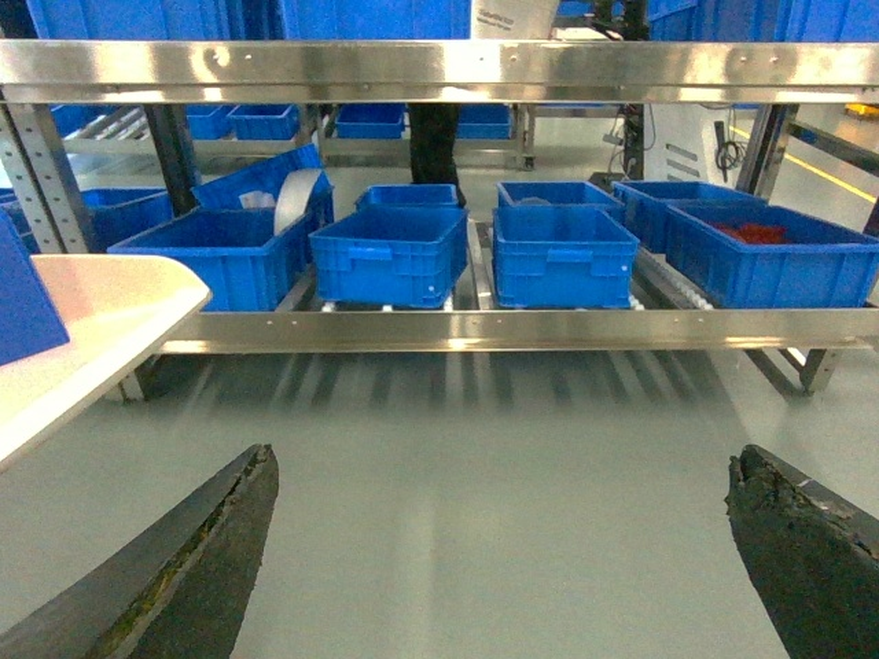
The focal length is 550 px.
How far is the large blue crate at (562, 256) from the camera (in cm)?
127.7
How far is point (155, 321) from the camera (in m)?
0.327
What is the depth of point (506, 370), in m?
1.720
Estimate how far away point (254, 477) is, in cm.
8.8
